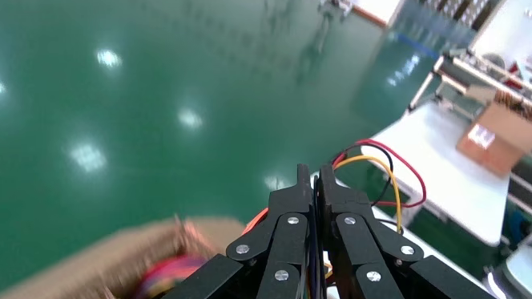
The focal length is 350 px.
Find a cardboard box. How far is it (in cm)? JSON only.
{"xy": [502, 137], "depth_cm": 156.7}
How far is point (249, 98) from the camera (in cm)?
274.7
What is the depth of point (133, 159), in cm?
177.1
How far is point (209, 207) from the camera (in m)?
1.731
